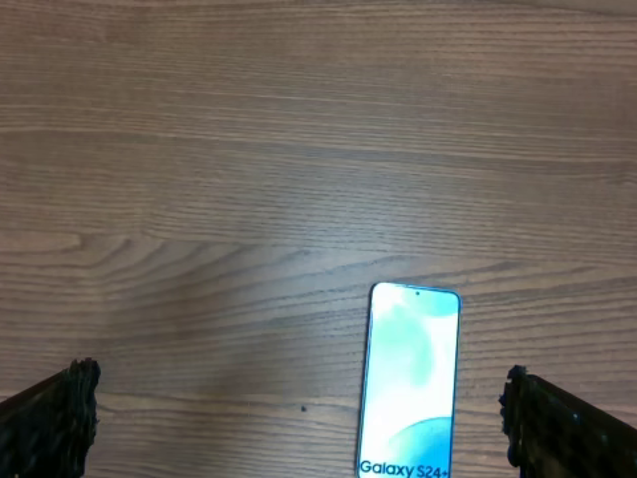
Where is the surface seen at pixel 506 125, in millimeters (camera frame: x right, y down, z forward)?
(174, -105, 403)

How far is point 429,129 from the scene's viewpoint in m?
0.393

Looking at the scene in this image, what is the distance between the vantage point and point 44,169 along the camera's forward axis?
34.7 centimetres

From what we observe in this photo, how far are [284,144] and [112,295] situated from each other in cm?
18.9

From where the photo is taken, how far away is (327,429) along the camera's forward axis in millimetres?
342

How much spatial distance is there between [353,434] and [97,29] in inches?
16.02

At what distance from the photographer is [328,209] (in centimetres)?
37.0

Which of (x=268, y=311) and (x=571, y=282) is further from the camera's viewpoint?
(x=571, y=282)

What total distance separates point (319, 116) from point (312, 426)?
0.856ft

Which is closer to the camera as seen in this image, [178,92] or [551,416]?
[551,416]

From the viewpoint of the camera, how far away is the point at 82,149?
0.353 meters

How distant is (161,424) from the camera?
32.7cm

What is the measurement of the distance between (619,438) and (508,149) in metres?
0.374

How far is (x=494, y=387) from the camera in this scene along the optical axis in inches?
14.31

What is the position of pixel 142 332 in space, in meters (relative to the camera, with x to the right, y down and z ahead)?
(-0.139, 0.074, 0.336)

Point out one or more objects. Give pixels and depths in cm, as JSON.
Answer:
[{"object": "phone", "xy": [408, 385], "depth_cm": 34.7}]

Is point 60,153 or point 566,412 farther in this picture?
point 60,153

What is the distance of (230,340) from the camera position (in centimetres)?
34.3
